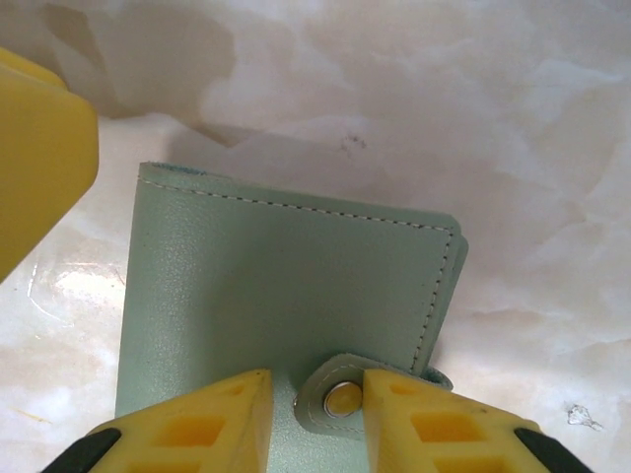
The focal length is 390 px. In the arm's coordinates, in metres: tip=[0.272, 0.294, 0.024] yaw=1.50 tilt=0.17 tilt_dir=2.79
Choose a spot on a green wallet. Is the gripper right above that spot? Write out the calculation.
Green wallet: at (314, 290)
Where the gripper would land: (318, 387)
Gap right in the picture ≈ -0.001 m
Gap up in the picture ≈ 0.026 m
Picture right, in the arm's axes = (cos(yaw), sin(yaw)) = (cos(1.50), sin(1.50)) = (0.071, 0.997)
Picture up, in the arm's axes = (-sin(yaw), cos(yaw)) = (-0.997, 0.071)
Move = gap right * picture right + gap up * picture up = -0.001 * (0.071, 0.997) + 0.026 * (-0.997, 0.071) = (-0.026, 0.001) m
Target = tip + move = (0.272, 0.294) + (-0.026, 0.001) = (0.246, 0.295) m
Distance to move = sqrt((-0.026)^2 + 0.001^2) = 0.026 m
Lined up (within 0.02 m)? 0.026 >= 0.02, so no
